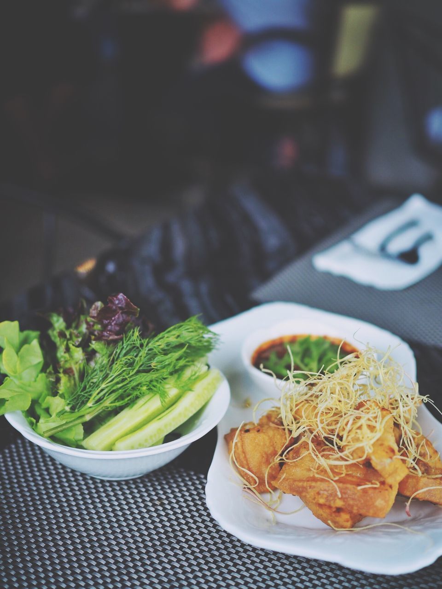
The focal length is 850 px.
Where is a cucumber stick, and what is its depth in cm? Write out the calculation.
Pixel: (136, 415)
Opposite edges: (86, 448), (206, 367)
Size in pixels = sqrt((206 - 86)^2 + (448 - 367)^2) = 145 px
True size: about 9.0 cm
Depth = focal length * true size / size in pixels = 850 * 9.0 / 145 = 52.8 cm
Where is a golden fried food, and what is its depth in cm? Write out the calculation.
Pixel: (336, 489)
Opposite edges: (283, 467), (390, 508)
Size in pixels = sqrt((390 - 283)^2 + (508 - 467)^2) = 115 px
True size: about 6.5 cm
Depth = focal length * true size / size in pixels = 850 * 6.5 / 115 = 48.0 cm
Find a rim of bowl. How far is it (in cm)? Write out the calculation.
Pixel: (128, 454)
Opposite edges: (24, 436), (222, 417)
Size in pixels = sqrt((222 - 24)^2 + (436 - 417)^2) = 199 px
True size: about 12.0 cm
Depth = focal length * true size / size in pixels = 850 * 12.0 / 199 = 51.3 cm
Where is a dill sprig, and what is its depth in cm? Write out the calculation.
Pixel: (137, 370)
Opposite edges: (45, 432), (210, 331)
Size in pixels = sqrt((210 - 45)^2 + (432 - 331)^2) = 193 px
True size: about 12.4 cm
Depth = focal length * true size / size in pixels = 850 * 12.4 / 193 = 54.6 cm
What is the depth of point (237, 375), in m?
0.643
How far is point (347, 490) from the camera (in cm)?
47.7
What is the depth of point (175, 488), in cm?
54.4
